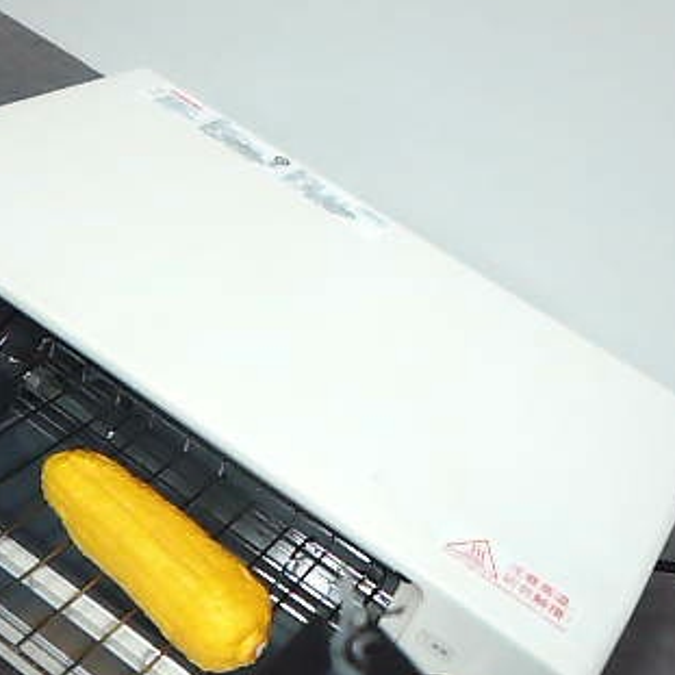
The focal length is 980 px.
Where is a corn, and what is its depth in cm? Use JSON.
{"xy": [187, 582], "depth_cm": 40.2}
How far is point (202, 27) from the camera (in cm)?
89.1
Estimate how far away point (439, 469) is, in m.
0.377
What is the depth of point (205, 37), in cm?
89.6
